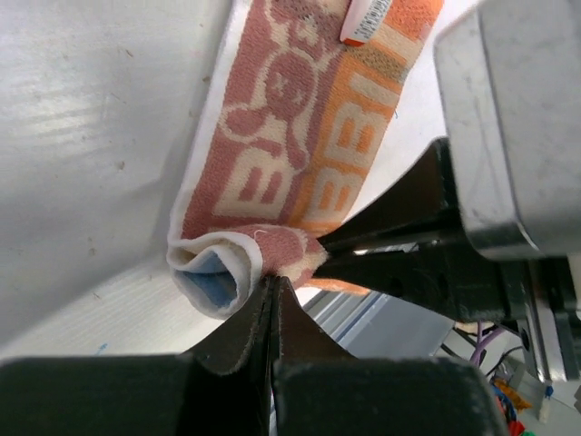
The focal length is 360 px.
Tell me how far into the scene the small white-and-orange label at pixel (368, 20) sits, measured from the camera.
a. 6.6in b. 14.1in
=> a
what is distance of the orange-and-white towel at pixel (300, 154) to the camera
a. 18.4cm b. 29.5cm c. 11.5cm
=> a
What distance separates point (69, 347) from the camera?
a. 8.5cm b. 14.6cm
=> b
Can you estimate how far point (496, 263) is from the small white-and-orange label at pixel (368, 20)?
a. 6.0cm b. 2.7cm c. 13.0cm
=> c
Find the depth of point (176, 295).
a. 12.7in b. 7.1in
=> b
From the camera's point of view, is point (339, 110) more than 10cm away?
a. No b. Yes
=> b
